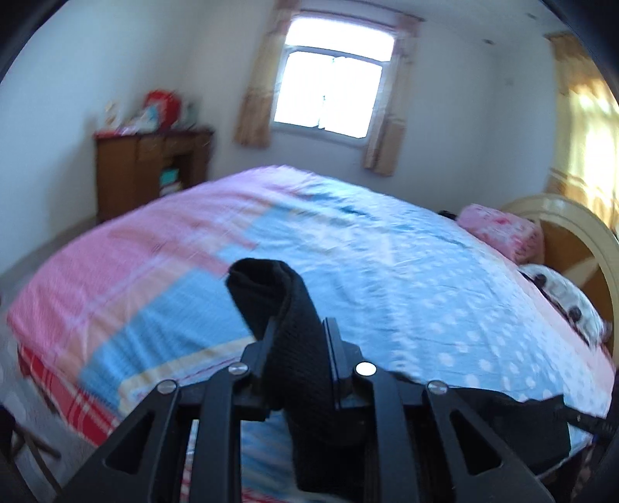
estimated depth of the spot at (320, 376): 3 inches
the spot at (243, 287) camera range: 6 inches
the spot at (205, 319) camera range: 10 inches
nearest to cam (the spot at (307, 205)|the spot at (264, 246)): The spot at (264, 246)
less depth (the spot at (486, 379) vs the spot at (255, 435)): The spot at (255, 435)
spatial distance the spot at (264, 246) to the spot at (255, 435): 14 inches
